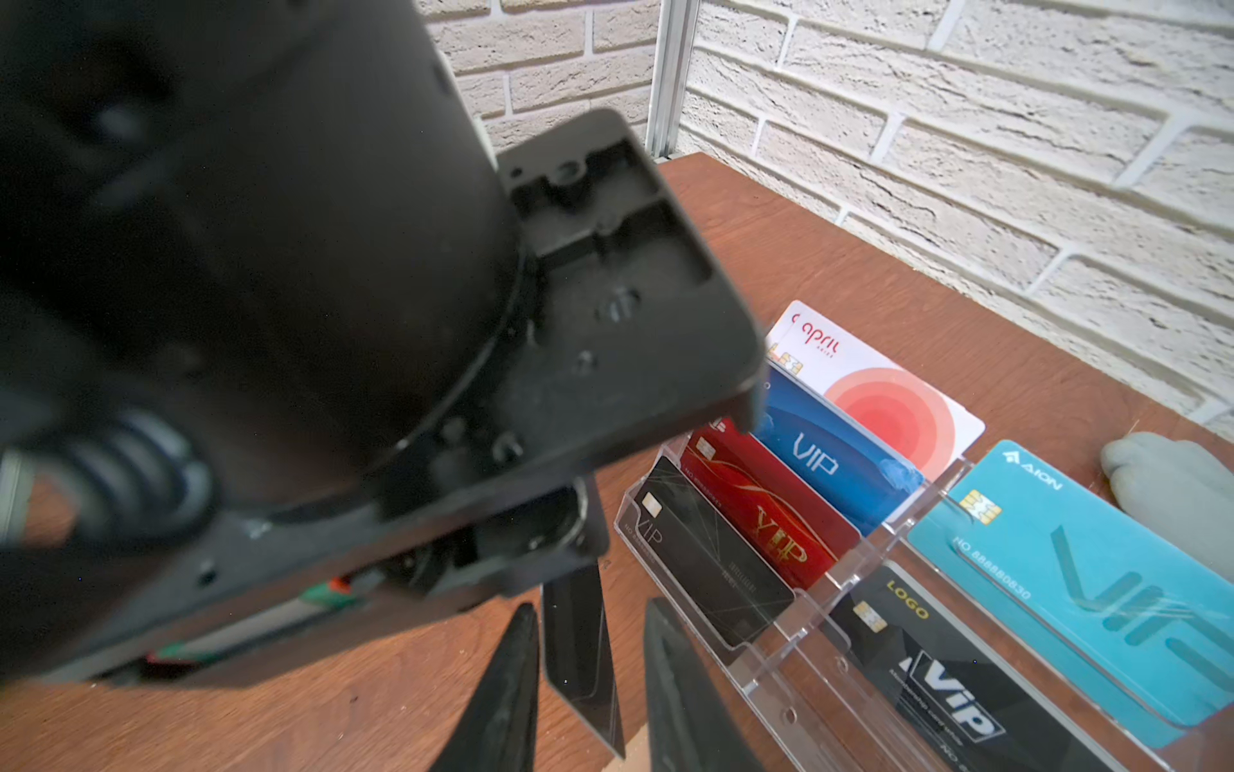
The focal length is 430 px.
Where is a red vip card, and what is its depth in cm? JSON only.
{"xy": [781, 516], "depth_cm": 21.0}
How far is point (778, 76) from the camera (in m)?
0.513
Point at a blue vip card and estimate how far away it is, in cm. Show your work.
Position in the image: (850, 468)
Edges: (799, 476), (850, 420)
Span in pixels = √((850 − 799)² + (476 − 420)²) = 76 px
Physical span ≈ 3.7 cm
Distance = focal length × physical span / span in pixels = 430 × 3.7 / 76 = 20.9 cm
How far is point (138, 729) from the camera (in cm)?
19.2
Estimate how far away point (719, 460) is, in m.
0.233
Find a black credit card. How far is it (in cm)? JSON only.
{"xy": [992, 727], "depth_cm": 15.7}
